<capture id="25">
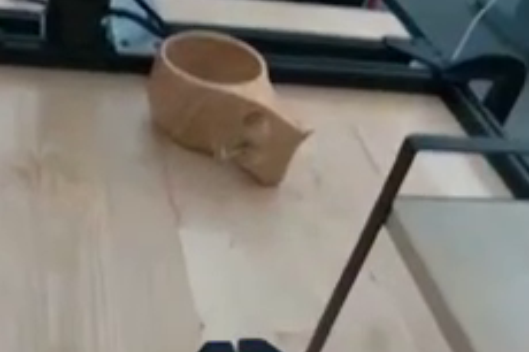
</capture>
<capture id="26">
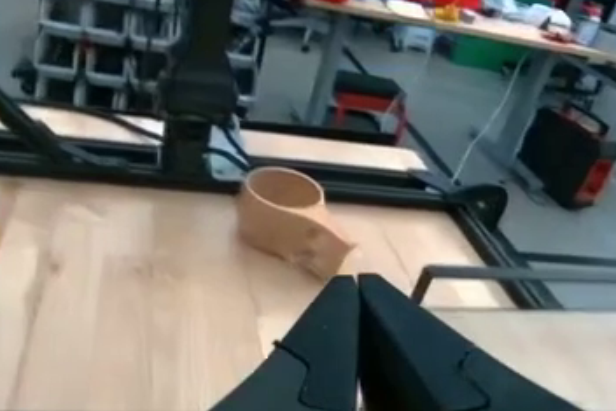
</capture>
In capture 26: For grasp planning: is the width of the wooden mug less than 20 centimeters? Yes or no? Yes.
